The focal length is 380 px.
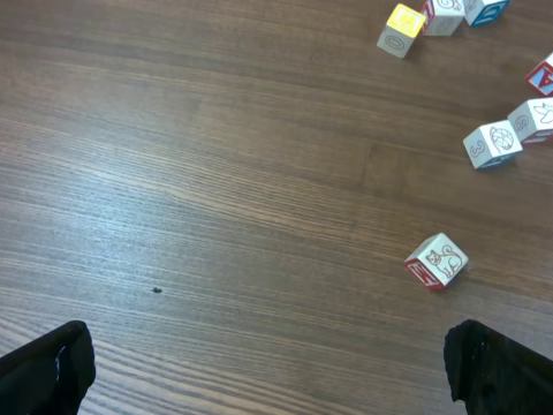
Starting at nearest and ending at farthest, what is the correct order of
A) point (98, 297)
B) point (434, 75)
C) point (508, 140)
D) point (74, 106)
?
1. point (98, 297)
2. point (508, 140)
3. point (74, 106)
4. point (434, 75)

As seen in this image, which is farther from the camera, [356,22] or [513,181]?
[356,22]

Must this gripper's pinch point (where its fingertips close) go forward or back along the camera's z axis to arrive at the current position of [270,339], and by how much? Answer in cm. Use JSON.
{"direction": "forward", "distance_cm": 19.8}

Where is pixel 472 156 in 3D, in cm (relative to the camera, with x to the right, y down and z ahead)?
(17.9, -4.7, 34.0)

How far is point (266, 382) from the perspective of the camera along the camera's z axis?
0.28m

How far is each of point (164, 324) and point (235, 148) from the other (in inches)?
6.31

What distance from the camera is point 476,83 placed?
0.37m

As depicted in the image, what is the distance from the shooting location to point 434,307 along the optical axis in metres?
0.31

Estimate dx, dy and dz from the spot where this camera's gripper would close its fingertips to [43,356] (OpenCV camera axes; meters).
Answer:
(-0.047, -0.004, -0.020)

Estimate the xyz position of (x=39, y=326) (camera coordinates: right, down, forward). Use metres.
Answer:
(-0.184, 0.093, 0.288)

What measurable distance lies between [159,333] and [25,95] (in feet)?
0.82

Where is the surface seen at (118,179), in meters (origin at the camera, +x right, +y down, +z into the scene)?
(-0.137, -0.024, 0.323)

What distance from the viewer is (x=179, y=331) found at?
291 mm

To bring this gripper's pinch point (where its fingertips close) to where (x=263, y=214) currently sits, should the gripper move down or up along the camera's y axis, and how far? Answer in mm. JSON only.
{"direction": "up", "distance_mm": 28}

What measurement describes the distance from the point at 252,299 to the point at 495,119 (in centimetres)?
28.6

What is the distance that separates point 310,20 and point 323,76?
67 millimetres

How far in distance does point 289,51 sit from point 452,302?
0.27 meters

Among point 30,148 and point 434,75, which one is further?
point 434,75

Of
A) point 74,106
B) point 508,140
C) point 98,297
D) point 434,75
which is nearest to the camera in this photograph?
point 98,297

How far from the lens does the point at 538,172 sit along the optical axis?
1.132 ft

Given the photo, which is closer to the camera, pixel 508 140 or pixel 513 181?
pixel 508 140

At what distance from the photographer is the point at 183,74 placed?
355 millimetres

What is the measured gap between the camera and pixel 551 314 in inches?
12.17

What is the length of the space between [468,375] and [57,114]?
37.1 centimetres

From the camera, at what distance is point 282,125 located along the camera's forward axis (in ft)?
1.13

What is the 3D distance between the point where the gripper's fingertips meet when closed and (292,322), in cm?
21.1

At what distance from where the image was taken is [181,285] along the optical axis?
301 mm
